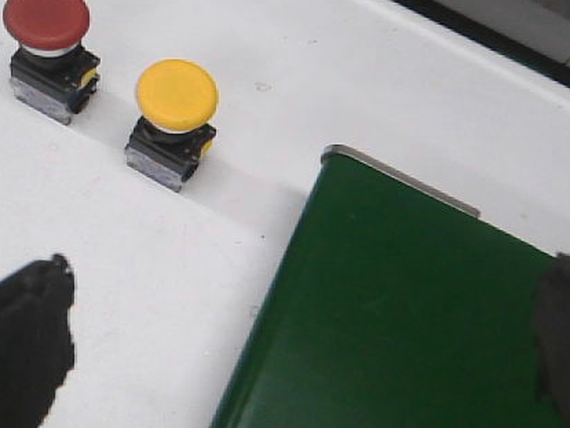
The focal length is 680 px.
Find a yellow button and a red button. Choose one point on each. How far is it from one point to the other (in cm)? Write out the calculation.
Yellow button: pixel (176, 94), depth ~ 31.5 cm
Red button: pixel (44, 14), depth ~ 31.8 cm
Offset in the image plane ~ 7.2 cm
Depth offset = 31.8 - 31.5 = 0.3 cm
Distance = sqrt(offset in the image plane**2 + depth offset**2) = sqrt(7.2**2 + 0.3**2) = 7.2 cm
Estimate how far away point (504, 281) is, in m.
0.321
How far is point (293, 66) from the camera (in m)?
0.430
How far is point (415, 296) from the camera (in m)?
0.306
